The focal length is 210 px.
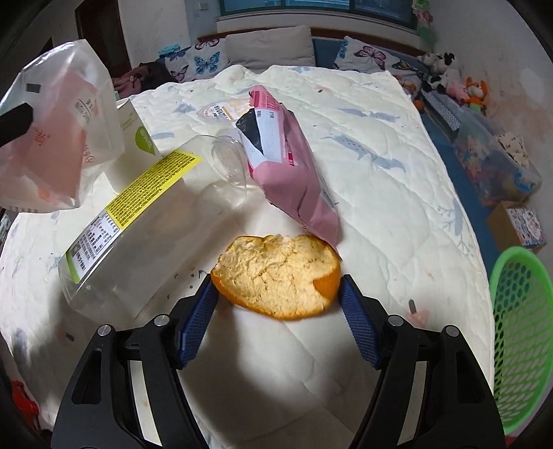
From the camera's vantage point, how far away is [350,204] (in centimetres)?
15.6

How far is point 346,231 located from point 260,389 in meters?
0.113

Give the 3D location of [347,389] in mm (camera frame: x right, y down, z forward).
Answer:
(37, 88, 82)

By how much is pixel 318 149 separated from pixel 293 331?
6.50 inches

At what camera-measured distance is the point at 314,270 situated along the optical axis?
0.106 m

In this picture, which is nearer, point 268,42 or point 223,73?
point 223,73

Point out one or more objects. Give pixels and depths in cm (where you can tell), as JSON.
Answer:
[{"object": "yellow label", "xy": [151, 189], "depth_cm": 10.0}, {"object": "pink wrapper", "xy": [287, 166], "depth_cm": 9.4}, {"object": "green mesh basket", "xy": [522, 335]}, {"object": "orange peel", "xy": [277, 275], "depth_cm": 11.0}]

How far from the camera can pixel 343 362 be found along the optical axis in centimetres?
9.2

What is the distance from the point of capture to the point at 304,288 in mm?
103

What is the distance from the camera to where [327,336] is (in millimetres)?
102

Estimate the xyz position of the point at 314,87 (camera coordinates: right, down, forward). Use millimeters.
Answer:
(64, -239, 316)

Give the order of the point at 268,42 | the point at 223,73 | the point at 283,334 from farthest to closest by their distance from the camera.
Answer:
the point at 268,42 → the point at 223,73 → the point at 283,334

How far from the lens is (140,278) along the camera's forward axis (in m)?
0.121

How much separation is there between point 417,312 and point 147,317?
0.558 ft

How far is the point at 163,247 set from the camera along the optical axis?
5.26 inches

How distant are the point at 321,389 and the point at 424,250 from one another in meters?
0.116

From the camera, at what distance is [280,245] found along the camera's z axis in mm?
123

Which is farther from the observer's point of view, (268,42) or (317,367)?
(268,42)
